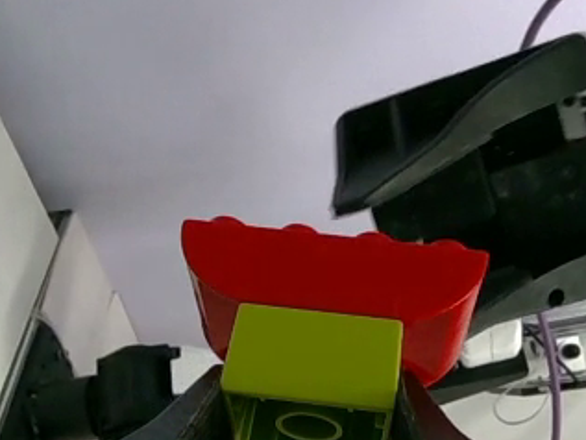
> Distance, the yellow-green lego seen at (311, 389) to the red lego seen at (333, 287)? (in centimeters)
~2.3 cm.
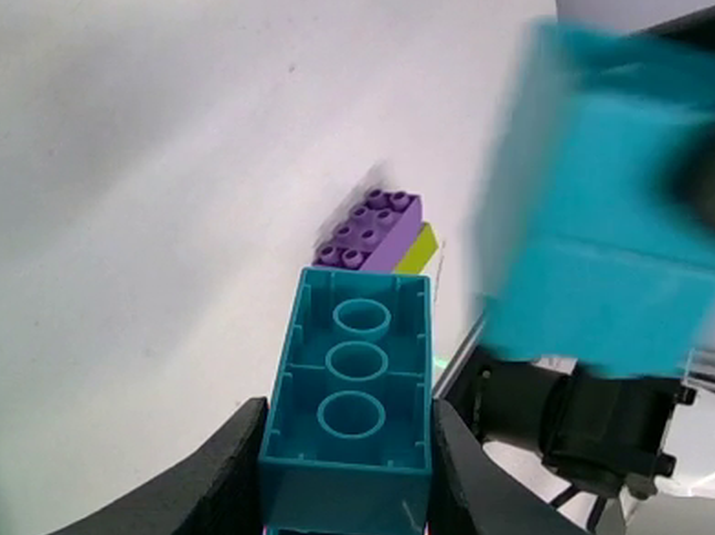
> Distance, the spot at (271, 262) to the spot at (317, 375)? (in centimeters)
~21.3 cm.
